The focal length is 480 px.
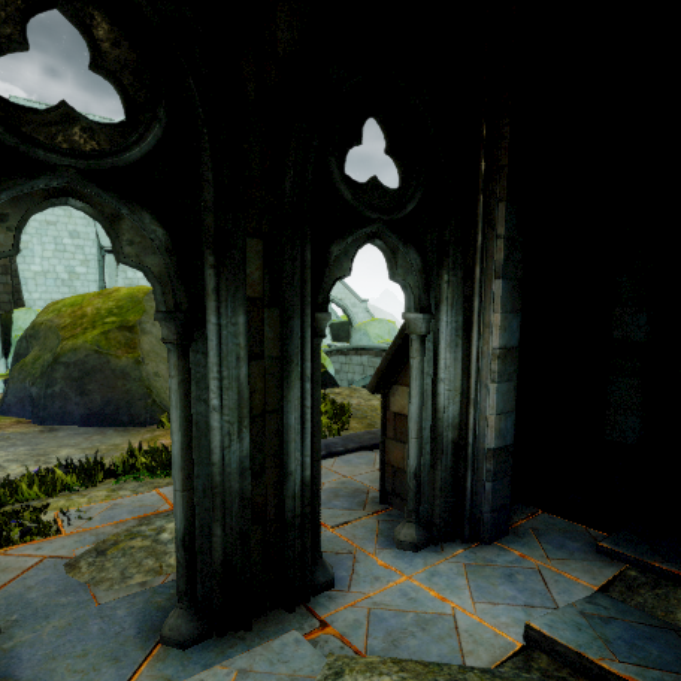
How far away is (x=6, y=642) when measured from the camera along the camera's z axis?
3.10 m

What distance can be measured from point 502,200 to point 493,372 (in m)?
1.54

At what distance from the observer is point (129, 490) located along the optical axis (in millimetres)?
5955

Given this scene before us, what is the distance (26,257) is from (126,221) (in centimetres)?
2416

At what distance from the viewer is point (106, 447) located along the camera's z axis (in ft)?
30.0

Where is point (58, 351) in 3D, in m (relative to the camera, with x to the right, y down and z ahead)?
(-6.78, 0.31, 11.62)

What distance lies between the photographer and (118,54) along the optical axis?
9.09 feet

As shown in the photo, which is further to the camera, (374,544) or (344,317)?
(344,317)

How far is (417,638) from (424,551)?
1.23 meters

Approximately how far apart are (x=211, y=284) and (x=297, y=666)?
8.06ft

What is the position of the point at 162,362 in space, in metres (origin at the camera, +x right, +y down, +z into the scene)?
(-4.61, 0.60, 12.43)

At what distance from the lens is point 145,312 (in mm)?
13294

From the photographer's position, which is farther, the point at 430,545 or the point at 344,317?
the point at 344,317

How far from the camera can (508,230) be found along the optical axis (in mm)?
4362

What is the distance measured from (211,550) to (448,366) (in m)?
2.57

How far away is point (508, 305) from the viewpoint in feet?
14.6

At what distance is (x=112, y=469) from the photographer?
7126mm

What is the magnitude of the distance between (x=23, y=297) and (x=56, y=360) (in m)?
14.0

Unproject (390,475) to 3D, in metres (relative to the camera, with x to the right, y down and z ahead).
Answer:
(0.58, 1.56, 5.38)

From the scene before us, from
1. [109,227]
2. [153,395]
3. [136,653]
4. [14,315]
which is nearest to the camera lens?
[109,227]

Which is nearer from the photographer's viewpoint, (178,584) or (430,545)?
(178,584)

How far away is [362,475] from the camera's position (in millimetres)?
6439

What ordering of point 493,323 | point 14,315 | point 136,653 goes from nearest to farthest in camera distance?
point 136,653 < point 493,323 < point 14,315
